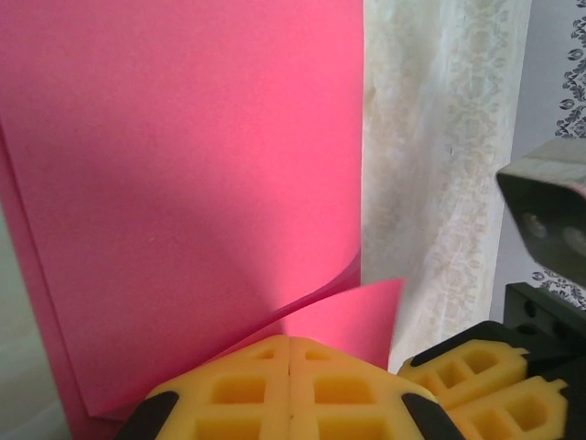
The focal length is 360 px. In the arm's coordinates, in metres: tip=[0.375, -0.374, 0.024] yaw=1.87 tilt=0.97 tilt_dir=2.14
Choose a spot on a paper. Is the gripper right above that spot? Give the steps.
Paper: at (181, 151)
Going straight down, the gripper lands at: (265, 344)
Error right in the picture ≈ -0.023 m
Error up in the picture ≈ 0.052 m
Picture right, in the arm's axes = (cos(yaw), sin(yaw)) = (cos(1.87), sin(1.87)) = (-0.295, 0.956)
Picture up, in the arm's axes = (-sin(yaw), cos(yaw)) = (-0.956, -0.295)
Move = error right * picture right + error up * picture up = -0.023 * (-0.295, 0.956) + 0.052 * (-0.956, -0.295) = (-0.043, -0.037) m
New position = tip + move = (0.375, -0.374) + (-0.043, -0.037) = (0.332, -0.411) m
Distance to move = sqrt((-0.043)^2 + (-0.037)^2) = 0.057 m
Lined up (within 0.02 m)? 0.057 >= 0.02, so no
